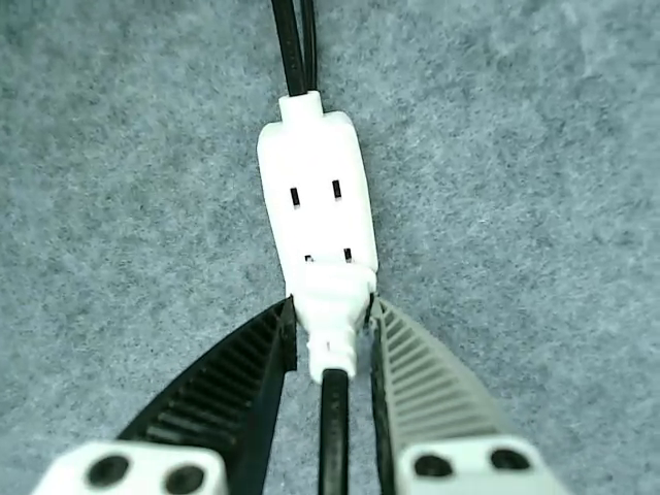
As far as I can tell, the spot at pixel x=514, y=465 is 7.8 centimeters from the camera.
The distance separating the spot at pixel x=553, y=88 and the spot at pixel x=514, y=465 is roughly 13.3 centimeters.
The z-distance from the camera to the spot at pixel x=196, y=231 is 18.5 centimeters.
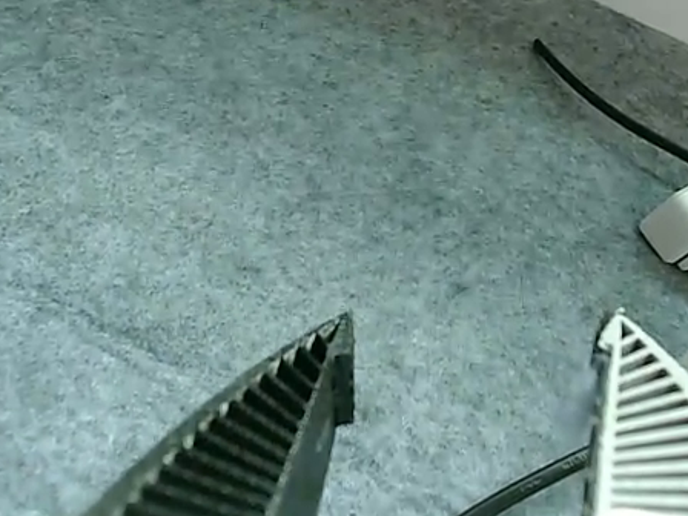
As far as I can tell, the spot at pixel x=112, y=185 is 24.9 centimeters from the camera.
The distance separating the spot at pixel x=52, y=42 and the spot at pixel x=429, y=40 is roughly 16.4 centimeters.
The z-distance from the camera to the spot at pixel x=295, y=63 is 30.3 centimeters.
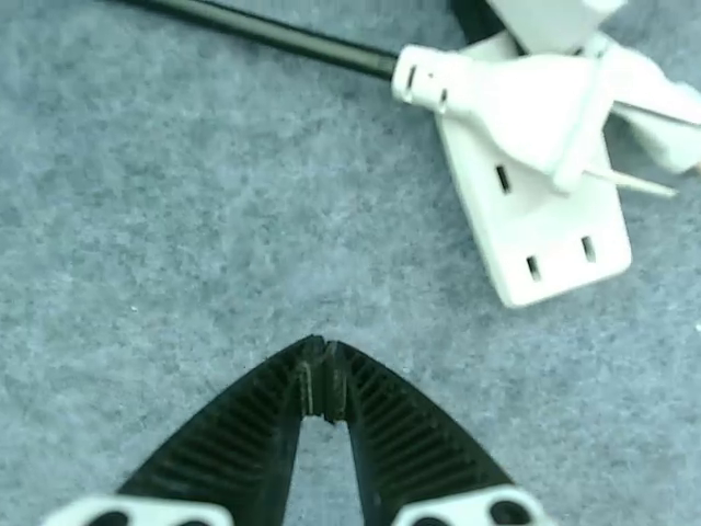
As far as I can tell, the spot at pixel x=197, y=301 is 14.1 centimeters from the camera.
The distance separating the spot at pixel x=302, y=89 and the spot at pixel x=347, y=70 is roughly 1.1 centimeters.
The z-distance from the camera to the spot at pixel x=347, y=70 is 11.5 centimeters.
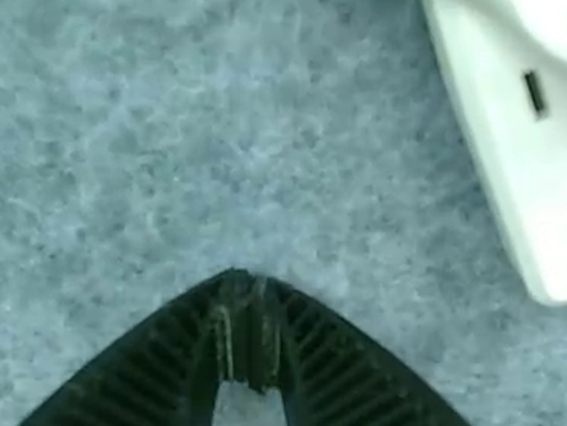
As far as I can tell, the spot at pixel x=8, y=325 is 13.0 centimeters from the camera.
The distance separating the spot at pixel x=207, y=370 and the spot at pixel x=173, y=177 is roughly 3.2 centimeters.
The z-distance from the camera to the spot at pixel x=173, y=345 is 10.5 centimeters.
